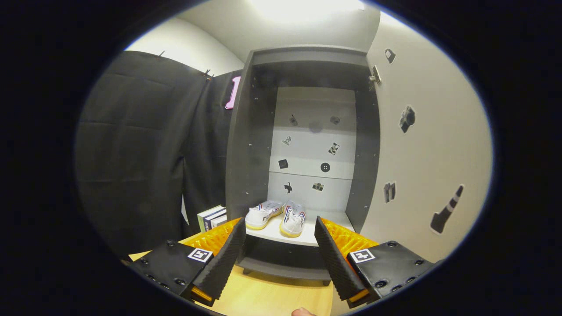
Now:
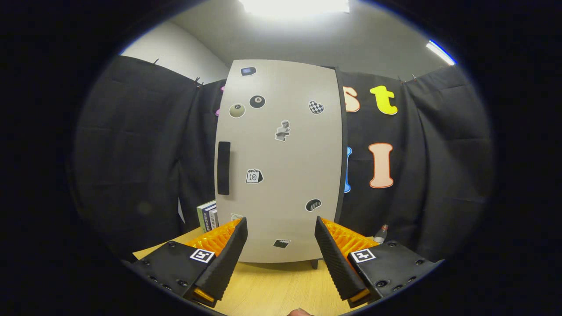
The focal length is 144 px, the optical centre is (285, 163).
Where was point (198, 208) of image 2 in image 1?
[199, 215]
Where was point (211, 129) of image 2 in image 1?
[220, 123]
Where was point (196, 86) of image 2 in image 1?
[205, 78]
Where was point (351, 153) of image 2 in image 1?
hidden
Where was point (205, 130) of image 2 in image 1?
[213, 125]
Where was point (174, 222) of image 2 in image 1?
[177, 224]
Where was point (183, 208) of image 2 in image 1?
[187, 208]
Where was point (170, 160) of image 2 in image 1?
[174, 157]
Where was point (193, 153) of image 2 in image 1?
[199, 150]
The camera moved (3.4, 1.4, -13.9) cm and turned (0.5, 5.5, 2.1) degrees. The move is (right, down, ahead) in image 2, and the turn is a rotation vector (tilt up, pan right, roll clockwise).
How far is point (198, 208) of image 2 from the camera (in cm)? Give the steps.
Match in image 1: (199, 215)
Lens distortion: too large to triangulate
Depth ≈ 57.2 cm
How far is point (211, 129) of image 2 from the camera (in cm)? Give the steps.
Match in image 1: (220, 123)
Lens distortion: too large to triangulate
Depth ≈ 92.0 cm
